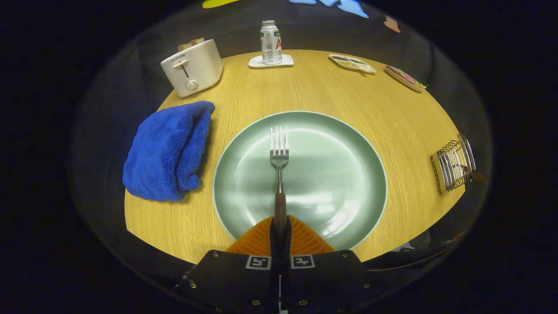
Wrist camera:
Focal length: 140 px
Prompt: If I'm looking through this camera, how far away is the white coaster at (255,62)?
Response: ~32.1 cm.

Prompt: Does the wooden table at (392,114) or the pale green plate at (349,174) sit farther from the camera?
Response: The wooden table.

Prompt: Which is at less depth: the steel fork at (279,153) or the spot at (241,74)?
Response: The steel fork at (279,153).

